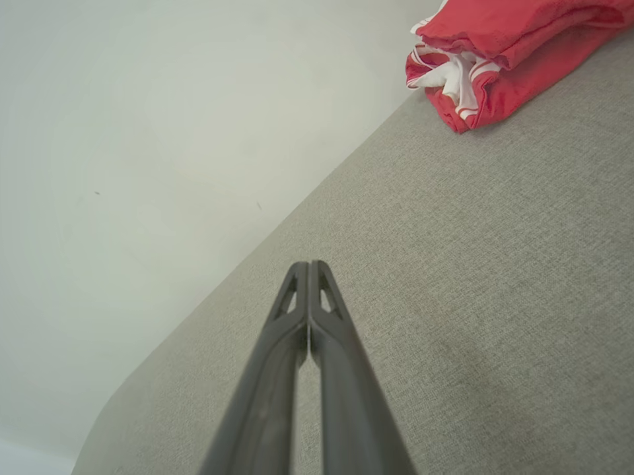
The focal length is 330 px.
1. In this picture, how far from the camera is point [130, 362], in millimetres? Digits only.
818
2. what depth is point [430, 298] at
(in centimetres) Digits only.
20.3
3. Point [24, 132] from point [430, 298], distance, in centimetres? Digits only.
73.1
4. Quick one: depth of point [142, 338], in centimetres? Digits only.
78.9
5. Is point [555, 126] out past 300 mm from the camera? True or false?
False
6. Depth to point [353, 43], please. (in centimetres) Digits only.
57.2
